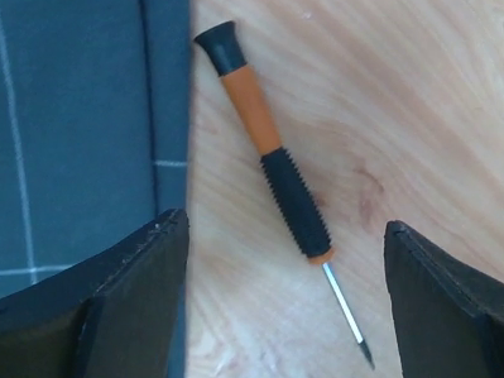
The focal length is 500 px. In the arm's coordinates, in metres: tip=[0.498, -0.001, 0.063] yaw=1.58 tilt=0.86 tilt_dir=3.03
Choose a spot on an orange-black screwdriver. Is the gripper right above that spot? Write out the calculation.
Orange-black screwdriver: at (219, 42)
Where the gripper would land: (270, 213)
Error right in the picture ~ -0.021 m
Error up in the picture ~ 0.061 m
Picture right, in the arm's axes = (cos(yaw), sin(yaw)) = (cos(1.58), sin(1.58)) = (-0.009, 1.000)
Picture up, in the arm's axes = (-sin(yaw), cos(yaw)) = (-1.000, -0.009)
Move = error right * picture right + error up * picture up = -0.021 * (-0.009, 1.000) + 0.061 * (-1.000, -0.009) = (-0.061, -0.022) m
Goal = tip + move = (0.498, -0.001) + (-0.061, -0.022) = (0.437, -0.023) m
Length of the move = sqrt((-0.061)**2 + (-0.022)**2) = 0.065 m
Lined up (within 0.02 m)? 0.065 >= 0.02, so no
